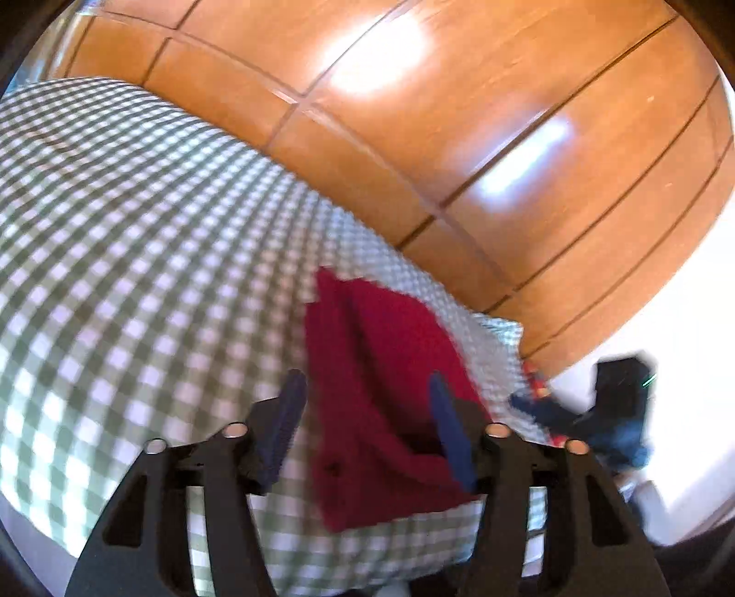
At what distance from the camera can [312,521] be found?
0.551 ft

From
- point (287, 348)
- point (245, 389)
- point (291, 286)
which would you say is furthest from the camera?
point (291, 286)

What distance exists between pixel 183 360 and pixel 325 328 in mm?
145

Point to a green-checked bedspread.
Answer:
(115, 239)

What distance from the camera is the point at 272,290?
0.301 metres

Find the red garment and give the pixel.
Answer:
(381,404)

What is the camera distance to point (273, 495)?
0.539ft

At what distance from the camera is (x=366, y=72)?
42.1 centimetres

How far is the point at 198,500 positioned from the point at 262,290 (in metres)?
0.216

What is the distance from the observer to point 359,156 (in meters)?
0.547

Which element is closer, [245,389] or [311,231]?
[245,389]

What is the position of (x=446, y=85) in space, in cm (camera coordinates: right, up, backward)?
(16.6, 45.5, -43.9)

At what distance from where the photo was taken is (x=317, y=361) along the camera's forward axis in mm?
271

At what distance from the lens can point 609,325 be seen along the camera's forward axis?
92.7cm

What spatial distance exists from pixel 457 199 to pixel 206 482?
2.257 feet

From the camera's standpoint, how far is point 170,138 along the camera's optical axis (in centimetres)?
30.4

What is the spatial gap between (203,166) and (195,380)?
322mm

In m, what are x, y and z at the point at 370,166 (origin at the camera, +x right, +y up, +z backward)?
(0.008, 0.300, -0.562)

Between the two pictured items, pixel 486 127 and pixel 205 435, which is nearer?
pixel 205 435
